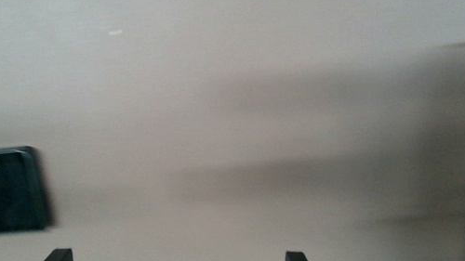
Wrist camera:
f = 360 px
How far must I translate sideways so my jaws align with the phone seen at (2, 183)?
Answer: Estimate: 175 mm left.
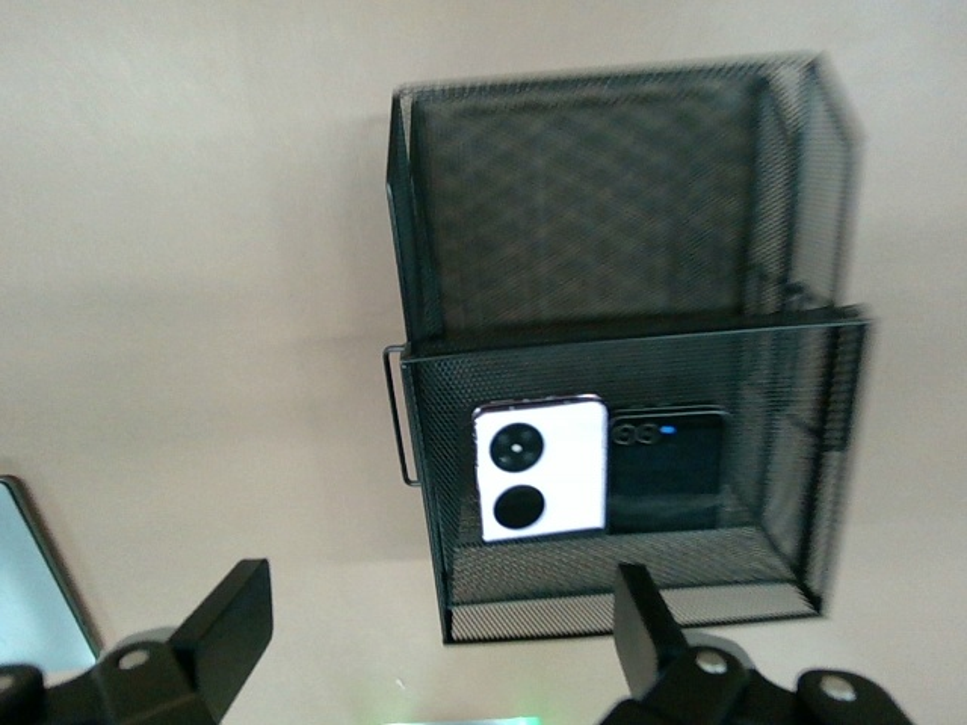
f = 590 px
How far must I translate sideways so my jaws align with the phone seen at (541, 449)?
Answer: Estimate: 44 mm right.
